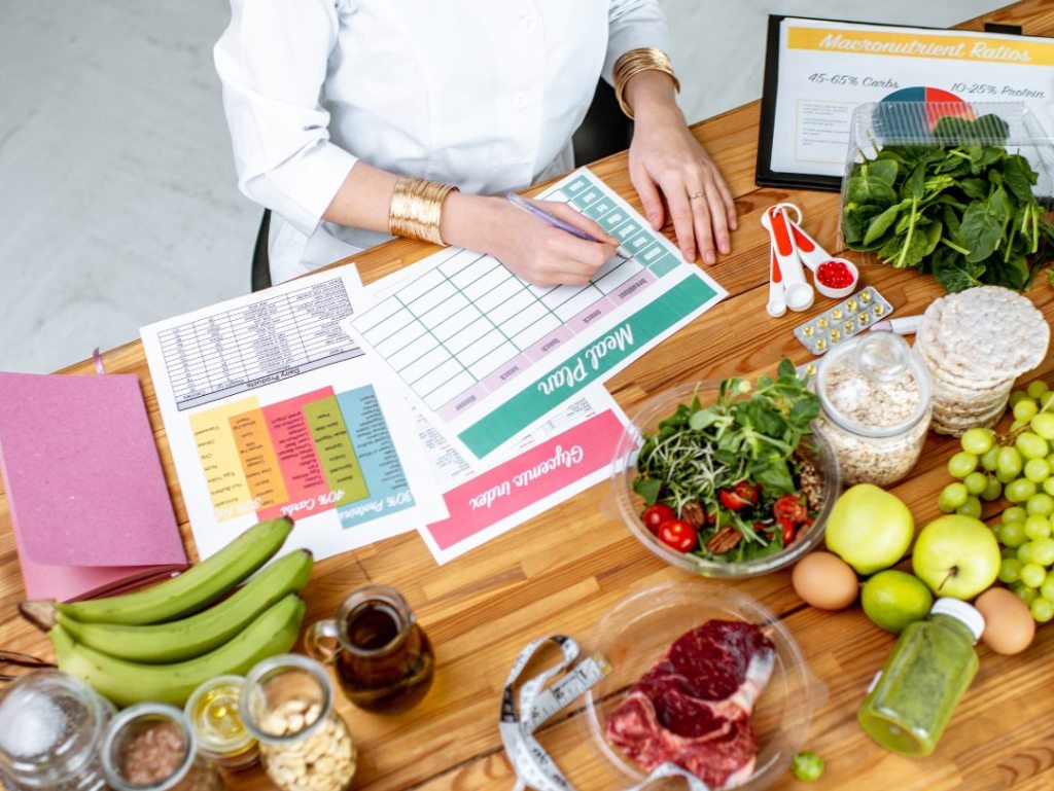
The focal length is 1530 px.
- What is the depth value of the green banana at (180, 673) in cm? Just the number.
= 116
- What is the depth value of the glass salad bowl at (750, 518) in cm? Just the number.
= 121
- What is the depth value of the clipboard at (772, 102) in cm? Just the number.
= 151
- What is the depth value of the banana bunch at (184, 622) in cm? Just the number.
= 119
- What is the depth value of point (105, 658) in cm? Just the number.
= 114
